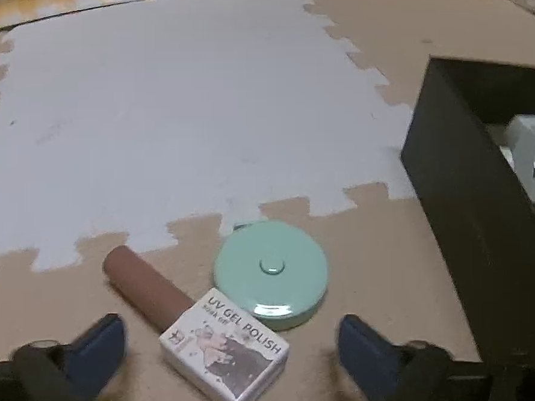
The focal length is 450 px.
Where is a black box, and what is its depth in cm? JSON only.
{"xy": [511, 282], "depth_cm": 14.8}
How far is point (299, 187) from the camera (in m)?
0.24
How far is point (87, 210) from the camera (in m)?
0.23
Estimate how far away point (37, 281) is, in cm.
19.9
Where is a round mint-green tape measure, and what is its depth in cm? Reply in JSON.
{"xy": [271, 269], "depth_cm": 18.8}
